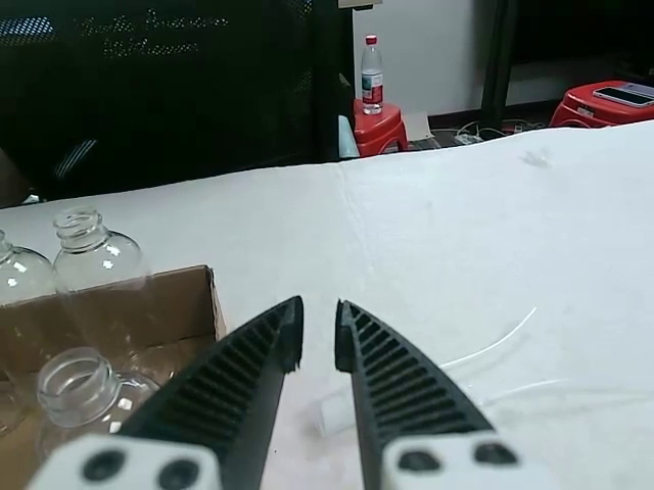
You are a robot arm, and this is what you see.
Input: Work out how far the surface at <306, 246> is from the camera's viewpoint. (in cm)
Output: 35.8 cm
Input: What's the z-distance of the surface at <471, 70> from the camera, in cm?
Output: 209.0 cm
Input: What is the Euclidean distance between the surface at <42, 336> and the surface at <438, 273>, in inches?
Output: 9.4 in
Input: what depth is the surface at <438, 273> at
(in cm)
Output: 32.2 cm
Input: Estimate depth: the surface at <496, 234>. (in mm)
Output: 354 mm
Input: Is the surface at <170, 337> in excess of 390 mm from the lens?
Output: no
